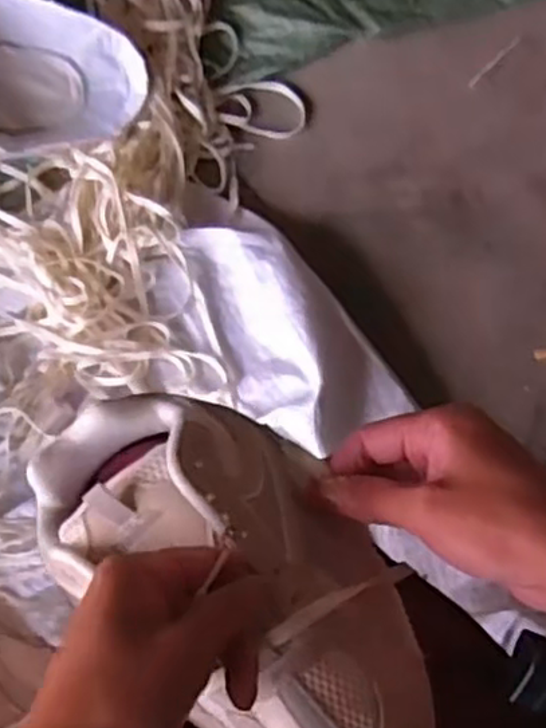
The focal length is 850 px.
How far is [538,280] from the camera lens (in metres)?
0.987

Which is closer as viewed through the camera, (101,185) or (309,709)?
(309,709)

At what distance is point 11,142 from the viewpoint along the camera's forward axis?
3.172 ft

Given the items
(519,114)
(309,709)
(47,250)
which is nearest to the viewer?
(309,709)

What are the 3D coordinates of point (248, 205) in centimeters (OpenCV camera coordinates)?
(-2.9, -17.1, 101.2)

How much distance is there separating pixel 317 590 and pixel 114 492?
0.358ft

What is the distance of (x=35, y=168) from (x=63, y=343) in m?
0.210

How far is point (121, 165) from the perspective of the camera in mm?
957

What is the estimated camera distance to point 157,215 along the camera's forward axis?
0.942 m

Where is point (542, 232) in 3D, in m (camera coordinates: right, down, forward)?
(0.303, -0.140, 1.005)

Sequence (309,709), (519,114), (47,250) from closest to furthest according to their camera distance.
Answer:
1. (309,709)
2. (47,250)
3. (519,114)

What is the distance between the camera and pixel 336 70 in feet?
3.423

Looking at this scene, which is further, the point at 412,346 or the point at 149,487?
the point at 412,346

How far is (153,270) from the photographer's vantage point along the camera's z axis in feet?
3.172

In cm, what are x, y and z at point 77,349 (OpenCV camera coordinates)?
(-21.5, -1.1, 94.2)

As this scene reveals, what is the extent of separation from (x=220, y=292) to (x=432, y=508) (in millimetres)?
626

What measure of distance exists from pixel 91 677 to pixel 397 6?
0.910 metres

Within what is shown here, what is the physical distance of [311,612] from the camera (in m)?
0.397

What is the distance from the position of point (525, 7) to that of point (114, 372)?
0.636 meters

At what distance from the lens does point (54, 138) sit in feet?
3.274

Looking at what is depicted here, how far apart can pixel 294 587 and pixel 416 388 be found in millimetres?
616

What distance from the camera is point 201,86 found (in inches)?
40.26

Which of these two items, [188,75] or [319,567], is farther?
[188,75]
